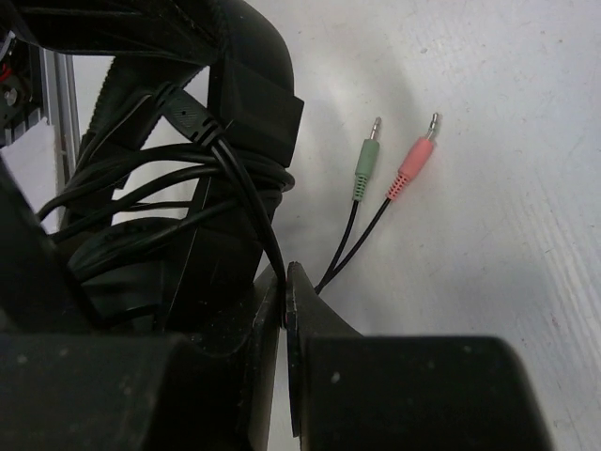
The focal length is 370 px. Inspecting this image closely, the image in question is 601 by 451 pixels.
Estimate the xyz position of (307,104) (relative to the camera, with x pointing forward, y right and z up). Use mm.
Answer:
(219, 4, 75)

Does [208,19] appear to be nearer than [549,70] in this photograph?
Yes

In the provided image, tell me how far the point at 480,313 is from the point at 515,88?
0.337 feet

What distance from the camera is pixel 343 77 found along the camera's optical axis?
0.687 ft

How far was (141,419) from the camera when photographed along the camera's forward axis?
0.097ft

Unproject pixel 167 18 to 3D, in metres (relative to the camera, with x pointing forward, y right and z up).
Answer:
(0.109, -0.040, 0.064)

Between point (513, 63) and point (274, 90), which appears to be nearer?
point (274, 90)

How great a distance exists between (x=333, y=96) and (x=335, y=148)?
0.032 m

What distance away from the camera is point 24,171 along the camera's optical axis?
381 millimetres

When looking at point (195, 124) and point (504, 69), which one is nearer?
point (195, 124)

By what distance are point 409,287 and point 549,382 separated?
0.219 ft

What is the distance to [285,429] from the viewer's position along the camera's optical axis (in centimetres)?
7.3

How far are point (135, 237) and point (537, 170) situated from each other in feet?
0.533

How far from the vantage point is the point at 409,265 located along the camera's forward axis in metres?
0.180

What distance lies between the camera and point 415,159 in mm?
180

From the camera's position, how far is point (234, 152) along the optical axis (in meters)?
0.099

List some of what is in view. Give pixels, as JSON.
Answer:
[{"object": "thin cable", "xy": [246, 201]}]

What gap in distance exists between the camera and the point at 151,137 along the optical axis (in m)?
0.288
